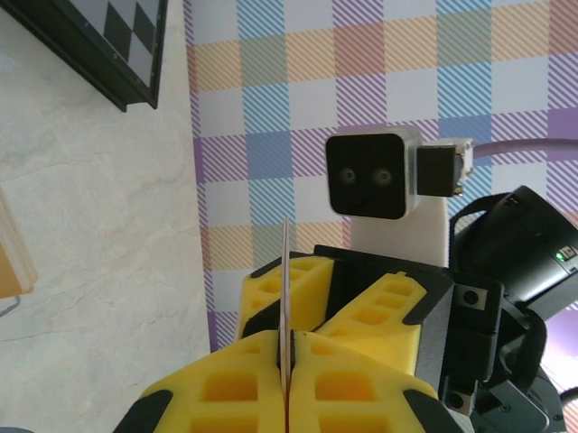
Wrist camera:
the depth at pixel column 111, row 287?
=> 383 mm
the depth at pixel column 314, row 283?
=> 151 mm
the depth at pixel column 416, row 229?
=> 170 mm
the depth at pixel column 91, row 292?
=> 352 mm
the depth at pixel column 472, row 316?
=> 157 mm
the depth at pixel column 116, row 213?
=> 397 mm
